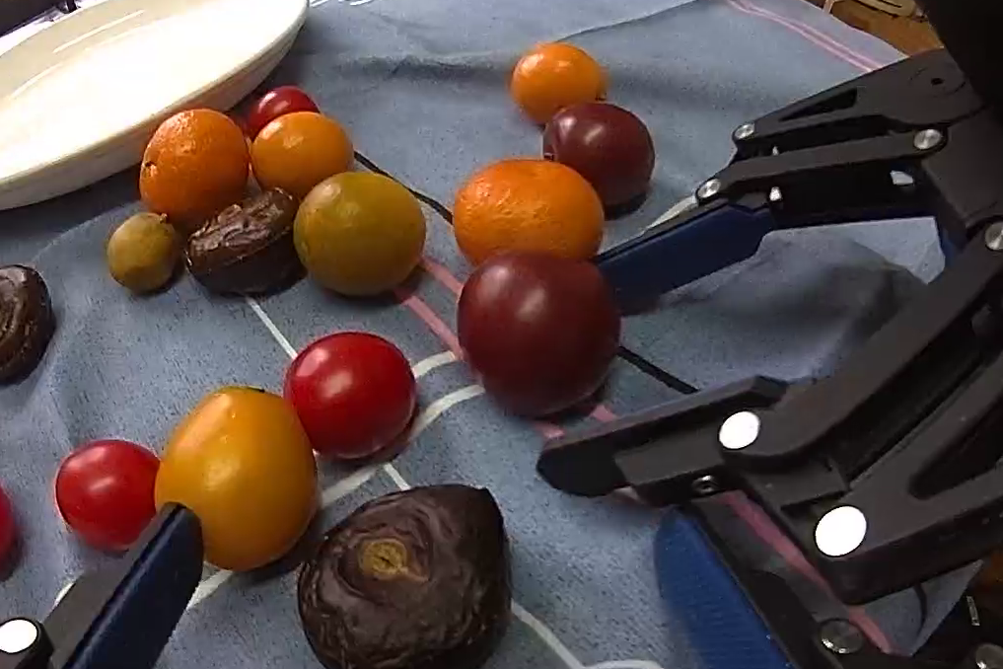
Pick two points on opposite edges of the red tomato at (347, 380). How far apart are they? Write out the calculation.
Actual size: about 3.0 cm
Endpoints: (323, 336), (385, 449)
Apparent size = sqrt((385 - 323)^2 + (449 - 336)^2) = 129 px
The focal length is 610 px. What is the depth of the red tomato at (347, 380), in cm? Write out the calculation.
Depth = focal length * actual size / apparent size = 610 * 3.0 / 129 = 14.2 cm
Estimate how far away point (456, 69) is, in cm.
25.9
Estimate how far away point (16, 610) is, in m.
0.12
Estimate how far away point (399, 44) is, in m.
0.30
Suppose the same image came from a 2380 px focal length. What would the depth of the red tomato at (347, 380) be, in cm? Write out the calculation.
Depth = focal length * actual size / apparent size = 2380 * 3.0 / 129 = 55.3 cm
